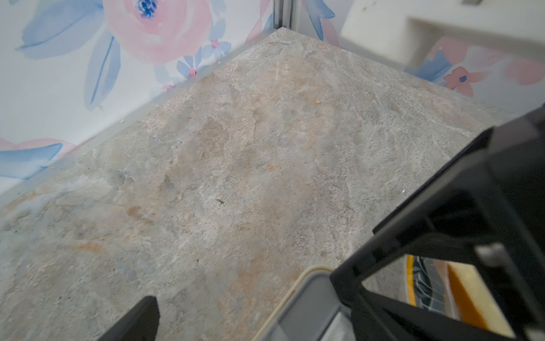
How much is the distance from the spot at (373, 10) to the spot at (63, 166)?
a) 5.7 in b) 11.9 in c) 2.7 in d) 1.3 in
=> b)
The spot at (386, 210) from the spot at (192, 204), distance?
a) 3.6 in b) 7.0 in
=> b)
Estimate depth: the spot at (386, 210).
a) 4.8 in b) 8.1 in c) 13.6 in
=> b)
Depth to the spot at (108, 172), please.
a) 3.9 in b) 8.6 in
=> b)
